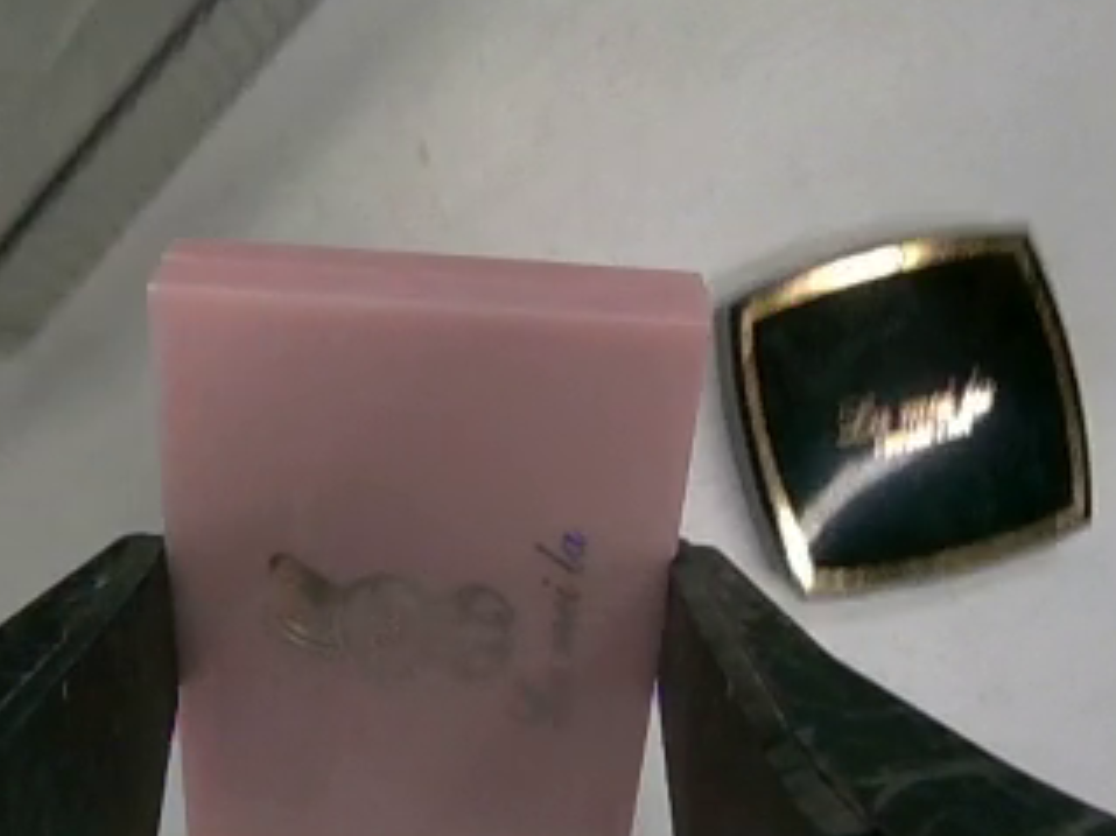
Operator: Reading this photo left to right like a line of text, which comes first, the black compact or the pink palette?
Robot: the pink palette
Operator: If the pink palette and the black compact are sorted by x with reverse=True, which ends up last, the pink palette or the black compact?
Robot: the pink palette
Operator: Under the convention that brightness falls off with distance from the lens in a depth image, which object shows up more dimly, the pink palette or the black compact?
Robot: the black compact
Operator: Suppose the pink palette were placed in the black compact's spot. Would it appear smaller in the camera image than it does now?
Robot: yes
